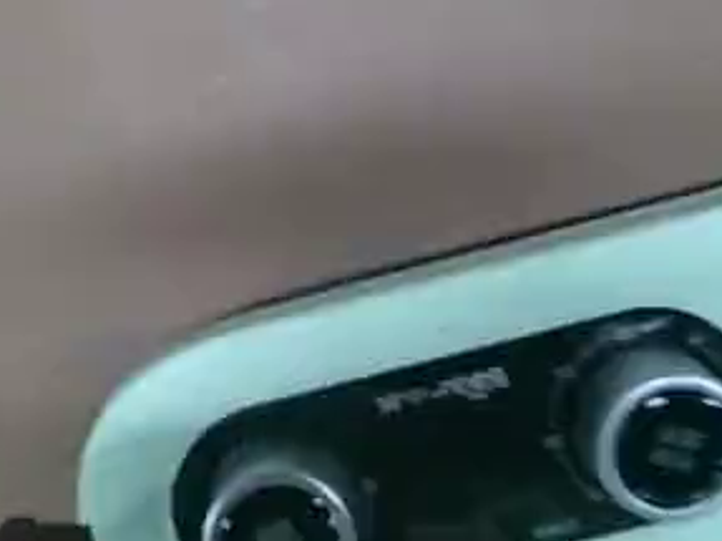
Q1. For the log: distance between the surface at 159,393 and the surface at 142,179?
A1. My estimate is 0.072 m.

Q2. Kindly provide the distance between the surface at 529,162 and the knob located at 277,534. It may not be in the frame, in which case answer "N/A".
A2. Roughly 0.124 m.

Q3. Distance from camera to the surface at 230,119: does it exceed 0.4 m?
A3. no

